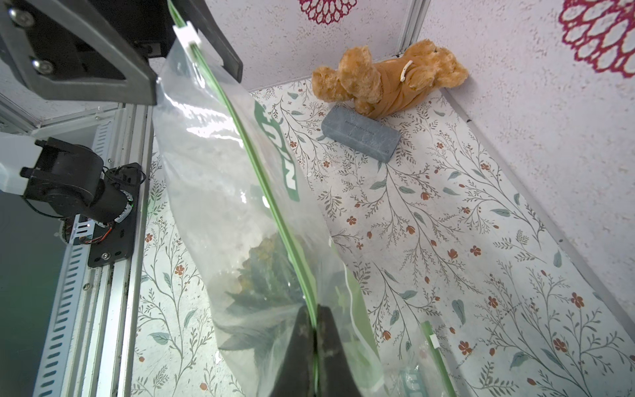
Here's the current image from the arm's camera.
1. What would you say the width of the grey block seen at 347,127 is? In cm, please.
Around 7.2 centimeters, I'd say.
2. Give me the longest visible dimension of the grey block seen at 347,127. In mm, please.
Around 163 millimeters long.
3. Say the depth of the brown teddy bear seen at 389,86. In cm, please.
It's about 43.9 centimeters away.
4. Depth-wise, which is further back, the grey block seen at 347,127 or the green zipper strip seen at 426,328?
It would be the grey block.
